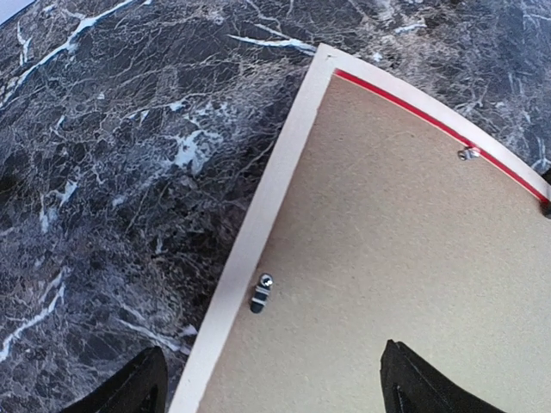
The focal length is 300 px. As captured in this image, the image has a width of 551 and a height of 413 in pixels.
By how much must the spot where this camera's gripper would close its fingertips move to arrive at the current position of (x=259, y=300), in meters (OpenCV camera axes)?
(-0.007, -0.002, 0.067)

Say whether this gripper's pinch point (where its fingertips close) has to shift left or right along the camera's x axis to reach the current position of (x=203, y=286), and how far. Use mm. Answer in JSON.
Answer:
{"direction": "left", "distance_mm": 41}

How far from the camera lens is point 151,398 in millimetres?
79

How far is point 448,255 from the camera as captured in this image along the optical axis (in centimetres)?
17.5

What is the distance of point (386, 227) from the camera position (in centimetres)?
17.4

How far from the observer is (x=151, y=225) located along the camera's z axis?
0.17 meters

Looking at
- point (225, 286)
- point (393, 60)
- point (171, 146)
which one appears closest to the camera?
point (225, 286)

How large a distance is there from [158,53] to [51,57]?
0.341ft

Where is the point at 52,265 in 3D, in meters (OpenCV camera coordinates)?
(-0.149, 0.040, 0.164)

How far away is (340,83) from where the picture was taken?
0.18m

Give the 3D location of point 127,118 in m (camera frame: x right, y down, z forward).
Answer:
(-0.095, -0.061, 0.180)

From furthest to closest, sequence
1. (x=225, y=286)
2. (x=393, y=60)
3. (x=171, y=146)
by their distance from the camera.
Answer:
(x=393, y=60) → (x=171, y=146) → (x=225, y=286)

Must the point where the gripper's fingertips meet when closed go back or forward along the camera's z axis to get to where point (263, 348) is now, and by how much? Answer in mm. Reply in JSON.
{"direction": "forward", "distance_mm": 67}

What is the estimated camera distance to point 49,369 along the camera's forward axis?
15.4cm

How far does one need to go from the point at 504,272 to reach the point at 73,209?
323 mm

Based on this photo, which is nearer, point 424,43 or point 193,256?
point 193,256

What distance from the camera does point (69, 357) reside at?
0.16 metres

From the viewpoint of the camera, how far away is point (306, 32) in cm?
19.8

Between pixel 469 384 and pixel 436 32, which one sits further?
pixel 436 32

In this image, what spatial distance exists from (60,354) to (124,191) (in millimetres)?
129

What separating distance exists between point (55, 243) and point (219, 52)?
0.581ft

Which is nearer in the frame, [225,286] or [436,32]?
[225,286]

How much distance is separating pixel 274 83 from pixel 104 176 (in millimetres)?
130

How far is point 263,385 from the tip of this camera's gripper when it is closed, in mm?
84

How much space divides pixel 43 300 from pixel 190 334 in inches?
4.41

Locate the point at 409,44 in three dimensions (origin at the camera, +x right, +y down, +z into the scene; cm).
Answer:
(12.1, -14.0, 20.6)

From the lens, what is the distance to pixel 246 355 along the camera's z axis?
0.16 m
